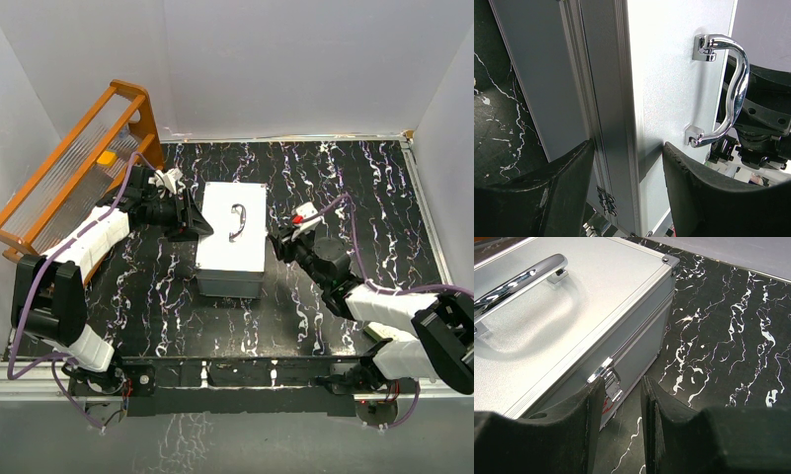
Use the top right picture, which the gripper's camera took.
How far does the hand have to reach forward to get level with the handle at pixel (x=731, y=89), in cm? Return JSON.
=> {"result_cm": 3.9}
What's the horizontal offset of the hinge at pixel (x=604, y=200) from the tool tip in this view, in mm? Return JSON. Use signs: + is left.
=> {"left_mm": 20}
